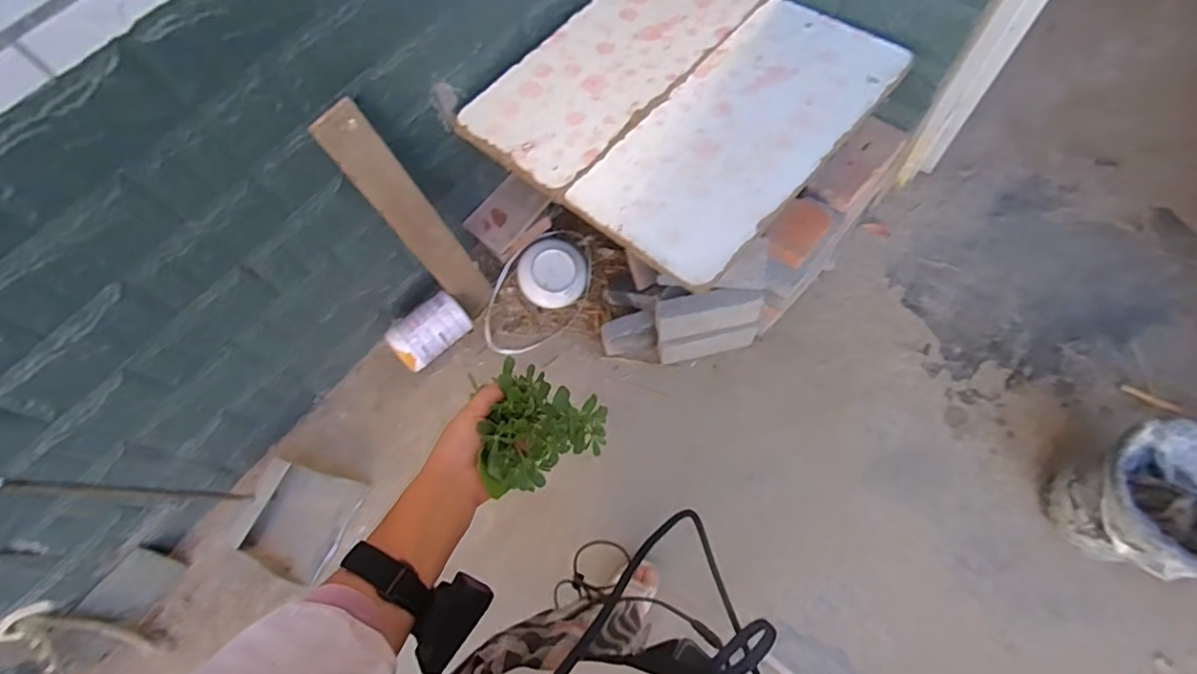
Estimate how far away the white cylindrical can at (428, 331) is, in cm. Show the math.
Endpoints: (395, 355), (459, 304)
Real span: about 20.5 cm
Span in pixels = sqrt((459 - 395)^2 + (355 - 304)^2) = 82 px
Focal length: about 570 px
Distance from the camera = focal length * real span / span in pixels = 570 * 20.5 / 82 = 142.5 cm
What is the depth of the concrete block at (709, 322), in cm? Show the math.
Endpoints: (654, 326), (763, 305)
Real span: about 26.3 cm
Span in pixels = sqrt((763 - 654)^2 + (326 - 305)^2) = 111 px
Distance from the camera = focal length * real span / span in pixels = 570 * 26.3 / 111 = 135.1 cm
